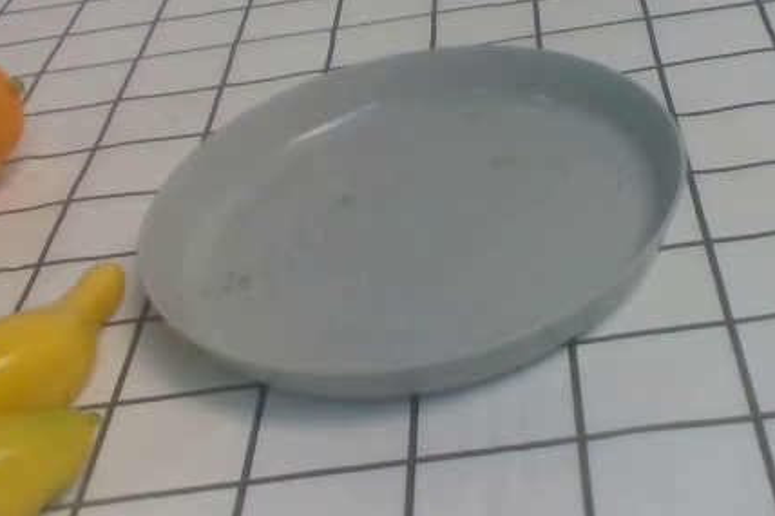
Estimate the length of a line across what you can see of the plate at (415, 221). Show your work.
True size ≈ 18.7 cm
Edges: (144, 277), (684, 169)
Size in the image = √((684 − 144)² + (277 − 169)²) = 551 px
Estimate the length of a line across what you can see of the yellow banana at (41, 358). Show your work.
True size ≈ 3.1 cm
Edges: (18, 313), (65, 405)
Size in the image = √((65 − 18)² + (405 − 313)²) = 103 px
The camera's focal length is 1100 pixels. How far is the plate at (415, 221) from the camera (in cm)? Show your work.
Distance from the camera = focal length × true size ÷ size in the image = 1100 × 18.7 ÷ 551 = 37.3 cm
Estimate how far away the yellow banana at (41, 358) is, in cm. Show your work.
Distance from the camera = focal length × true size ÷ size in the image = 1100 × 3.1 ÷ 103 = 33.1 cm
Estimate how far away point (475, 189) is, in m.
0.405
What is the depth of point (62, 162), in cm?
47.1
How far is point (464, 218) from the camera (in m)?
0.392
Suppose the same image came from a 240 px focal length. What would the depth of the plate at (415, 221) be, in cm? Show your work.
Distance from the camera = focal length × true size ÷ size in the image = 240 × 18.7 ÷ 551 = 8.1 cm
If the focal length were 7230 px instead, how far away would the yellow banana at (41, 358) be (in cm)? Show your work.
Distance from the camera = focal length × true size ÷ size in the image = 7230 × 3.1 ÷ 103 = 217.6 cm
